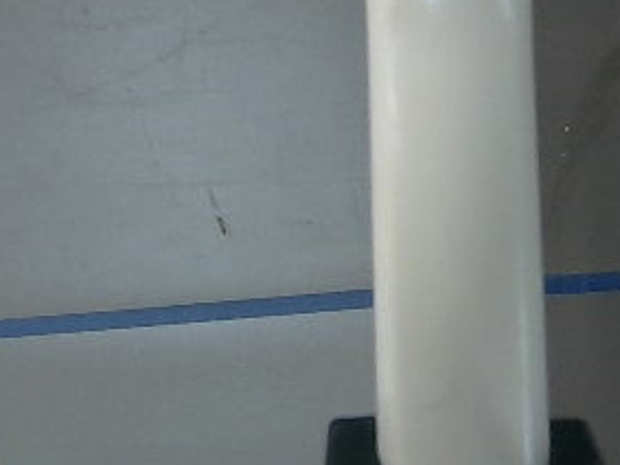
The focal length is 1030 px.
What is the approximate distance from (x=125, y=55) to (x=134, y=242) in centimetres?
9.1

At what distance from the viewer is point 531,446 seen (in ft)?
0.463

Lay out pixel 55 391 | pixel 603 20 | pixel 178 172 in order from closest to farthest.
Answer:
1. pixel 603 20
2. pixel 178 172
3. pixel 55 391

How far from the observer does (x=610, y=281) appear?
497 mm

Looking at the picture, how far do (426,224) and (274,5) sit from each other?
0.332 metres

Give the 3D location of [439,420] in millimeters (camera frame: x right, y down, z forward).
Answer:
(17, 25, 140)

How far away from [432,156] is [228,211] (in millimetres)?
359

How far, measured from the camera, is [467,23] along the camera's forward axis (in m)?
0.134

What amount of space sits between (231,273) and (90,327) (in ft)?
0.246

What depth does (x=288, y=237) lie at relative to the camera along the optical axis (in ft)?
1.626

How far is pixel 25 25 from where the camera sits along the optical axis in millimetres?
463

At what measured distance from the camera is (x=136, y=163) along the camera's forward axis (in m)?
0.485

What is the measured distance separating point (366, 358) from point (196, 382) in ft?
0.281

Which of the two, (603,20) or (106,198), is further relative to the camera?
(106,198)

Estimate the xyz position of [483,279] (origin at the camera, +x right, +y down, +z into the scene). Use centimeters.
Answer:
(2.3, 0.6, 13.8)

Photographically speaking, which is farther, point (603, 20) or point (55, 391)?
point (55, 391)

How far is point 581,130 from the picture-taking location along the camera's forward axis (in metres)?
0.468

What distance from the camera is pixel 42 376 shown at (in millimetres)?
529

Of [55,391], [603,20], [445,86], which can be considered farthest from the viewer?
[55,391]

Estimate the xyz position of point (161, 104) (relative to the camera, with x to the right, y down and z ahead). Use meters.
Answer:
(-0.068, -0.059, 0.474)

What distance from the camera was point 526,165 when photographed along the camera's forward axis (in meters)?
0.139

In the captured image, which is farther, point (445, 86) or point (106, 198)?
point (106, 198)

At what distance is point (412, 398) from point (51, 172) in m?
0.376
